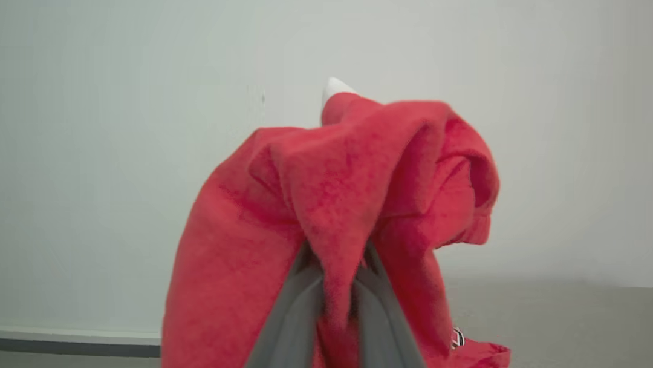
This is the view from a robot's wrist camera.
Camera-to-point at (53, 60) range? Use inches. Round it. 17
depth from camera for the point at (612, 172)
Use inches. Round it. 24
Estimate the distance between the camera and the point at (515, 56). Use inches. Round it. 20
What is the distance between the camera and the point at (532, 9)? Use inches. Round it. 19
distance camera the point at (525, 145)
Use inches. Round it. 22
